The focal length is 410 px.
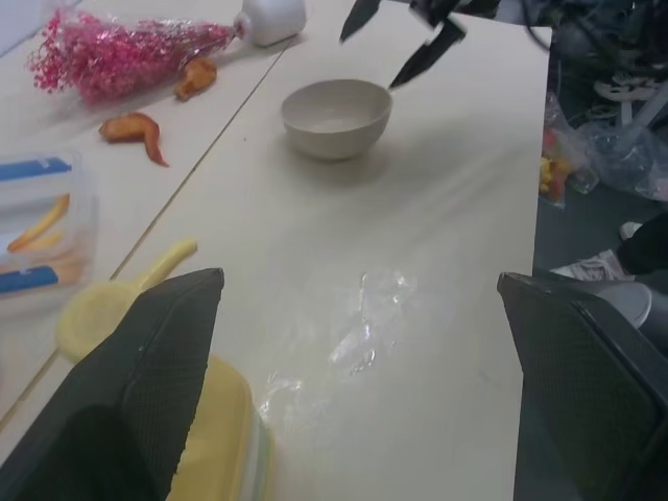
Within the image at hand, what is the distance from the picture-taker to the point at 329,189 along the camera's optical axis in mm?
417

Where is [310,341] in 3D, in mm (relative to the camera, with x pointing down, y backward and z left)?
(70, -321, 17)

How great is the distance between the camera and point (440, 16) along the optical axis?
351 mm

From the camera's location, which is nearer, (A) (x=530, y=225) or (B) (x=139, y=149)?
(A) (x=530, y=225)

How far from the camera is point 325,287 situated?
0.350 metres

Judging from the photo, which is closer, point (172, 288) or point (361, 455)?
point (172, 288)

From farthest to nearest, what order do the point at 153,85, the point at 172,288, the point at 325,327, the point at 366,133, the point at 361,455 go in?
the point at 153,85 > the point at 366,133 > the point at 325,327 > the point at 361,455 > the point at 172,288

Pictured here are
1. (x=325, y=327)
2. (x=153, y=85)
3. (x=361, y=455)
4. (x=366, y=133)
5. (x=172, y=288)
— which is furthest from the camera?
(x=153, y=85)

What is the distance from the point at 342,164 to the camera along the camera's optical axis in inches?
17.23

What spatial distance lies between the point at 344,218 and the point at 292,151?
0.114m

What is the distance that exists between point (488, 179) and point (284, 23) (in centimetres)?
37.1

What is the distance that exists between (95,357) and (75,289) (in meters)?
0.340

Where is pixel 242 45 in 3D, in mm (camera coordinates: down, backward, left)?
(-303, -603, 131)

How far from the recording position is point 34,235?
380 millimetres

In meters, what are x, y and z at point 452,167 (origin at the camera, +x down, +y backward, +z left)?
(-0.089, -0.436, -0.127)

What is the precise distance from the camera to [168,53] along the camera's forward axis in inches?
20.24

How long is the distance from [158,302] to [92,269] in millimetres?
344

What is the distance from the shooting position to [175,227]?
0.394m

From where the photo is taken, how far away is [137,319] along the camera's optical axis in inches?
2.74

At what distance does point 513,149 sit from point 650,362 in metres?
0.442

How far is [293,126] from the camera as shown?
407mm

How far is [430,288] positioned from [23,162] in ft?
1.276

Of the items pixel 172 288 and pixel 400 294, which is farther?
pixel 400 294
